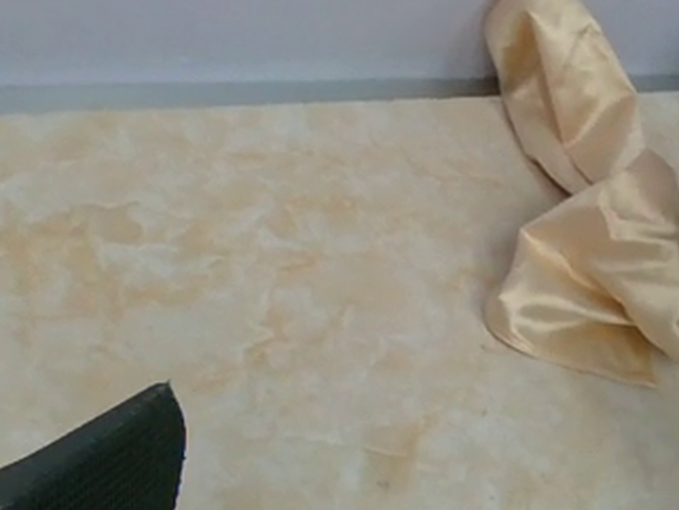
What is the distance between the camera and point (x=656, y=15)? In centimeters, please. approximately 79.3 centimeters
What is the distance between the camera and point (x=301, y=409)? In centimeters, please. approximately 49.0 centimeters
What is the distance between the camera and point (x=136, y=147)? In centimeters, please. approximately 55.1 centimeters
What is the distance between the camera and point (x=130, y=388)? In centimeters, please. approximately 46.0 centimeters
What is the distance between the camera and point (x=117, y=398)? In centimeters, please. approximately 45.3 centimeters
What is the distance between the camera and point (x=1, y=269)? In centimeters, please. approximately 47.2 centimeters
